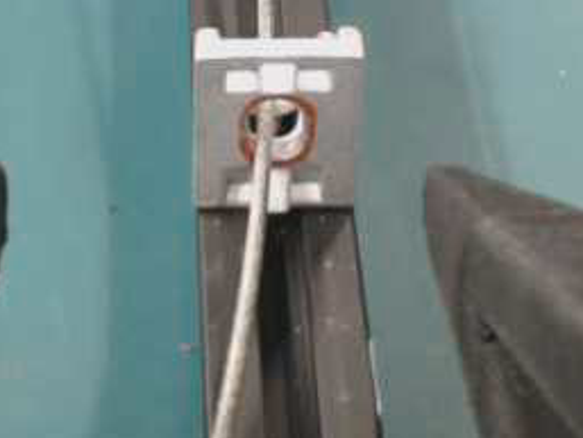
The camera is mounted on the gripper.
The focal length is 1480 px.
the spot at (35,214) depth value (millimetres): 230
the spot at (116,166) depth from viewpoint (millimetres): 237
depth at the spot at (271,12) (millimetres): 207
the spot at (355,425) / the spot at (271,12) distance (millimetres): 67
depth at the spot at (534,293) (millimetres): 118
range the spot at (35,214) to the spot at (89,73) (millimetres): 32
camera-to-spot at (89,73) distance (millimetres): 250
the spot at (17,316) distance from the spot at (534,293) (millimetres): 117
